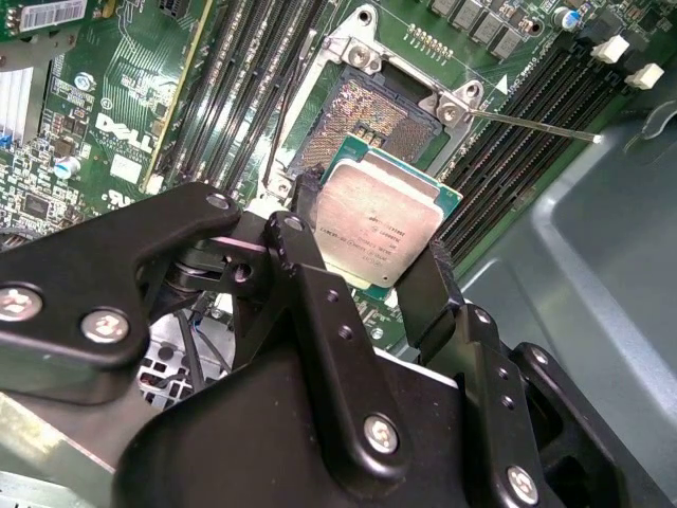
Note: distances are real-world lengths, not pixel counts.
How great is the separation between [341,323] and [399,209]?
0.070 meters

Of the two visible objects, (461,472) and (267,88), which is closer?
(461,472)

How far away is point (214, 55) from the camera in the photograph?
0.172 m

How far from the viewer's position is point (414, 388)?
0.087m

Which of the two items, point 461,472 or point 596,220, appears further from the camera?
point 596,220

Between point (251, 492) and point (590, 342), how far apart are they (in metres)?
0.146

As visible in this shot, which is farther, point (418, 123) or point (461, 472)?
point (418, 123)

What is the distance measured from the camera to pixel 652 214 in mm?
158

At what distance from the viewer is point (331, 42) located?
0.169 metres

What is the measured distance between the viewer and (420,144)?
0.194 meters

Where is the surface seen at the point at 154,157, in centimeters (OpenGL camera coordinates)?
(-7.3, 3.7, -16.7)

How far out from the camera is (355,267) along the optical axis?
0.513 ft

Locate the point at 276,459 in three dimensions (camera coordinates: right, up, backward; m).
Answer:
(-0.009, -0.030, -0.060)

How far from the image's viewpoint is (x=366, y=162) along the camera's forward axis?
142mm

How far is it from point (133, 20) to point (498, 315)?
0.207m

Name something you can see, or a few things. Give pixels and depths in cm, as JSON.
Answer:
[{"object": "cpu", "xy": [379, 218], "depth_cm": 14.5}]

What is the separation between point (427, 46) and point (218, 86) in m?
0.090

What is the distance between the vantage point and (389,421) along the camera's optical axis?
0.066 m
